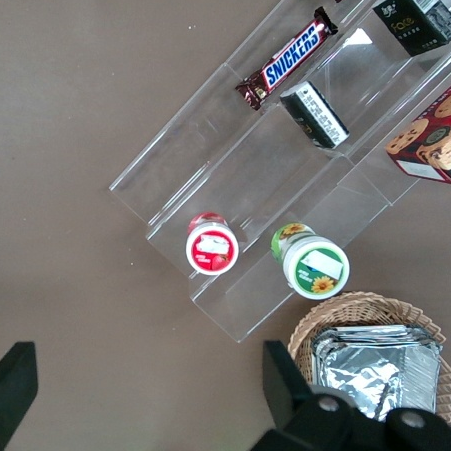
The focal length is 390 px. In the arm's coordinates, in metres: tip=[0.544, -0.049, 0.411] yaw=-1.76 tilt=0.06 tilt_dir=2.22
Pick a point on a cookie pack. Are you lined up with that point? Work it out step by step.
Cookie pack: at (443, 146)
Spot straight below the gripper: (181, 199)
Gap right in the image: about 0.227 m
Gap up in the image: about 0.074 m
Image right, in the arm's axes = (cos(yaw), sin(yaw)) = (cos(-1.76), sin(-1.76)) = (-0.188, -0.982)
Image up, in the arm's axes = (-sin(yaw), cos(yaw)) = (0.982, -0.188)
Move = gap right * image right + gap up * image up = 0.227 * (-0.188, -0.982) + 0.074 * (0.982, -0.188) = (0.030, -0.237) m
Goal = tip + move = (0.544, -0.049) + (0.030, -0.237) = (0.574, -0.286) m
Distance to move = sqrt(0.030^2 + (-0.237)^2) = 0.239 m
Lined up (within 0.02 m)? 0.239 >= 0.02, so no
